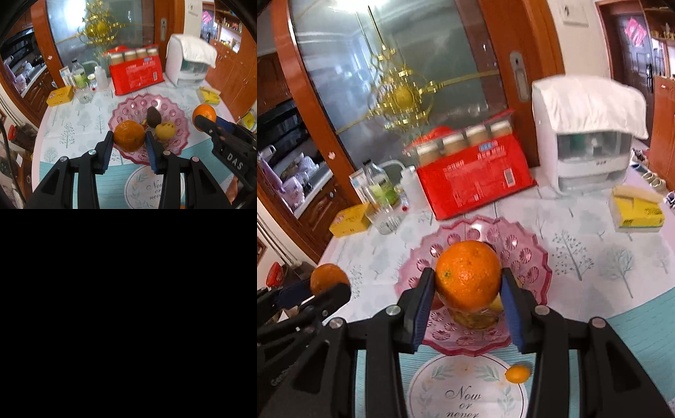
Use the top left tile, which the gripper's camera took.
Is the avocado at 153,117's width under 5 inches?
yes

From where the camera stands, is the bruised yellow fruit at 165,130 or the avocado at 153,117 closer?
bruised yellow fruit

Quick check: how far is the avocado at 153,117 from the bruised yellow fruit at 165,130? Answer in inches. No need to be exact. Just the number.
3

